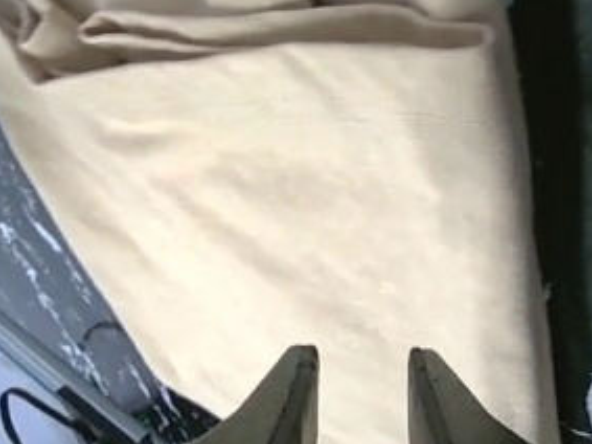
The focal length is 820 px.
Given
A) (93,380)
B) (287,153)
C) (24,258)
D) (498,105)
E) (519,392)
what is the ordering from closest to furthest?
(498,105) → (519,392) → (287,153) → (24,258) → (93,380)

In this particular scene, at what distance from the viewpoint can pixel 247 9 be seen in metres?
0.18

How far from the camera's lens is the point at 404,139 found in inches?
6.41

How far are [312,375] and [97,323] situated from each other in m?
0.39

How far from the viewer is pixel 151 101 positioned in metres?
0.21

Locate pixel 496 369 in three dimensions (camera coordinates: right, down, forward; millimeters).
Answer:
(46, 34, 184)

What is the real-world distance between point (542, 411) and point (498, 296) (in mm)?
39

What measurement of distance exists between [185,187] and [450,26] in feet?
0.43

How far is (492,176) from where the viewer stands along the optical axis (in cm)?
15.1

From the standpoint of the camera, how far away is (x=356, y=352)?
0.24 metres

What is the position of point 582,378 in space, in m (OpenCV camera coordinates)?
(0.068, 0.037, 0.187)

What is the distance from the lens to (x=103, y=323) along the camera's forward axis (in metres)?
0.50

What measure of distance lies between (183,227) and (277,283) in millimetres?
47

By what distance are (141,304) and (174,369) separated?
42 millimetres

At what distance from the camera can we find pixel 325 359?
0.828 ft

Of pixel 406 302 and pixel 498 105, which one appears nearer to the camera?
pixel 498 105

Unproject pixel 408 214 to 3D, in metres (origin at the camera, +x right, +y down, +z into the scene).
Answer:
(0.025, -0.002, 0.180)

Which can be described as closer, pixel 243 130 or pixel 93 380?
pixel 243 130

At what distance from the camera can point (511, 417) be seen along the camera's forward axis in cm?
19.0

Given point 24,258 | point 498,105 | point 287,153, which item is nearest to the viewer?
point 498,105

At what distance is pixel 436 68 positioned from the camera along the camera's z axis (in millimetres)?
140

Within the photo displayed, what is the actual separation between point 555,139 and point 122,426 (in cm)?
53.3

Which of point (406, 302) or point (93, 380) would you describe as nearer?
point (406, 302)
